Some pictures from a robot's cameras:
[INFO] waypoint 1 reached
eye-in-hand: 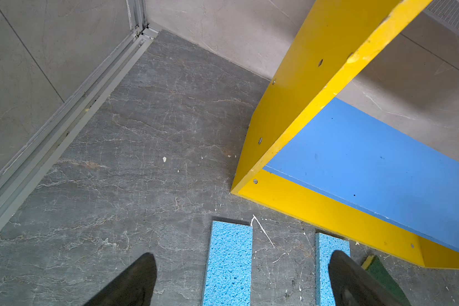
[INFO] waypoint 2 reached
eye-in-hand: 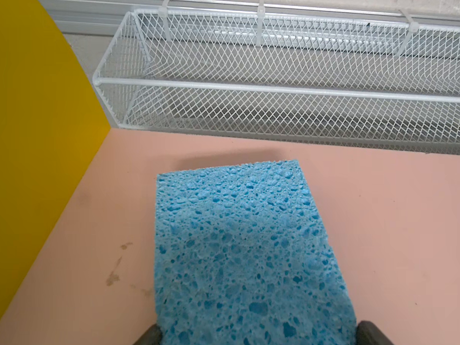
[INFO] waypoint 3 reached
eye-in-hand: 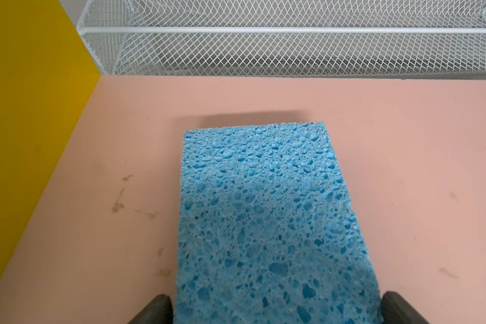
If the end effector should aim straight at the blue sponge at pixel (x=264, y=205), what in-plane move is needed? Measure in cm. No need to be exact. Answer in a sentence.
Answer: Move 0 cm to the left and 3 cm up to align with the blue sponge at pixel (x=264, y=205).
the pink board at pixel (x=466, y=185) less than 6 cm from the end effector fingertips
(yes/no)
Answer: No.
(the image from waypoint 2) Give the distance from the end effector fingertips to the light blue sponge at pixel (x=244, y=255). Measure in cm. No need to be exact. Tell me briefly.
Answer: Looks like 3 cm.
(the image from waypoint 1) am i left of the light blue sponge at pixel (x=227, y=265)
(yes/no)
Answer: No.
